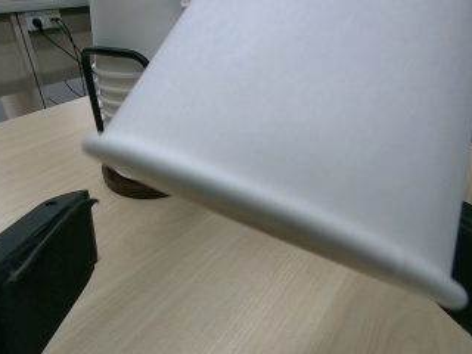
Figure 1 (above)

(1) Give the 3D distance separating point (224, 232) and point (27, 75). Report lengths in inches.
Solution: Approximately 56.4 inches.
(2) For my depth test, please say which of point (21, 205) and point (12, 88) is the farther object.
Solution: Point (12, 88).
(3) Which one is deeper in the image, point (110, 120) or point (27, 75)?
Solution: Point (27, 75).
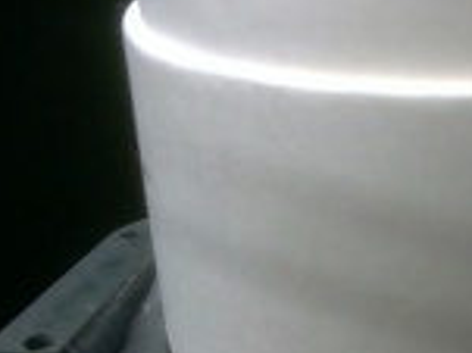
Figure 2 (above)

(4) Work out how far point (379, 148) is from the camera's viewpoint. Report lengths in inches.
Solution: Approximately 1.7 inches.
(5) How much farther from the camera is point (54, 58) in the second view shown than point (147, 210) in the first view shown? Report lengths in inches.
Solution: 41.6 inches.
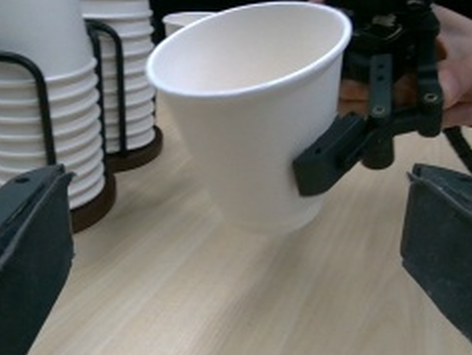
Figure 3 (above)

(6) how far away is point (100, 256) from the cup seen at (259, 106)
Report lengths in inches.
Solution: Approximately 6.7 inches.
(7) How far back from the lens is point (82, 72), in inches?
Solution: Approximately 10.4 inches.
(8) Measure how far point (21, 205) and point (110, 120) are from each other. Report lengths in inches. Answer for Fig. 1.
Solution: Approximately 4.4 inches.
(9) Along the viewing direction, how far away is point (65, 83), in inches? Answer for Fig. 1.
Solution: Approximately 56.3 inches.
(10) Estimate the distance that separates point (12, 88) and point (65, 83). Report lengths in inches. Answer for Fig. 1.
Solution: Approximately 8.6 inches.
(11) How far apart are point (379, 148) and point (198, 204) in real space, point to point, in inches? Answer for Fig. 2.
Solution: Approximately 0.7 inches.
